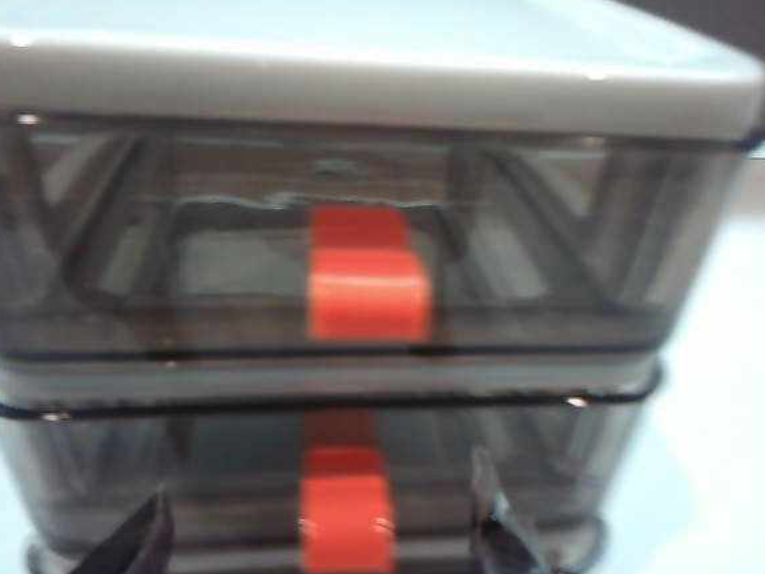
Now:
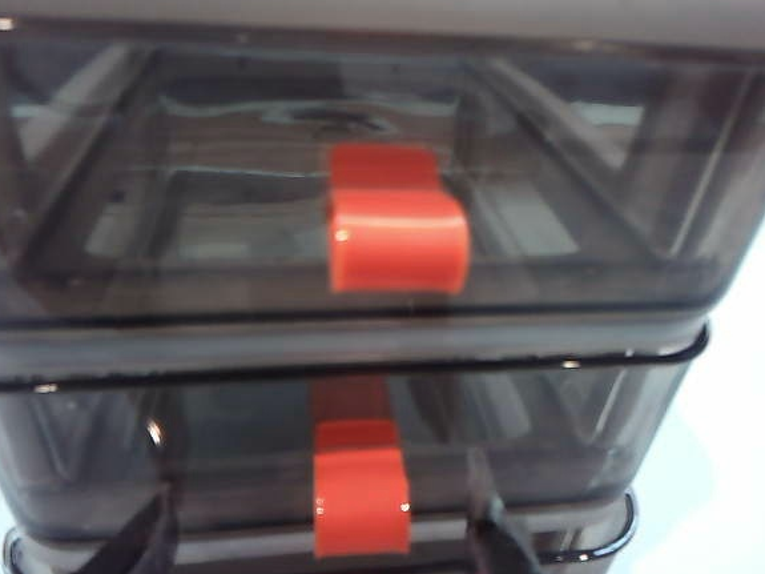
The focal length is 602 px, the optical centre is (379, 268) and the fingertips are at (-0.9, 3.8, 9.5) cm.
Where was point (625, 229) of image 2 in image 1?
[587, 275]
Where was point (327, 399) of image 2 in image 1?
[316, 425]
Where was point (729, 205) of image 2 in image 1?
[669, 262]
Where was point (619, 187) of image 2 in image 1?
[581, 236]
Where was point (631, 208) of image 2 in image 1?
[591, 256]
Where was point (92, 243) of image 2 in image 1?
[108, 273]
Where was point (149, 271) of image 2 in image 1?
[154, 308]
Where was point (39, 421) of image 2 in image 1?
[57, 444]
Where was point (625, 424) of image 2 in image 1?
[592, 456]
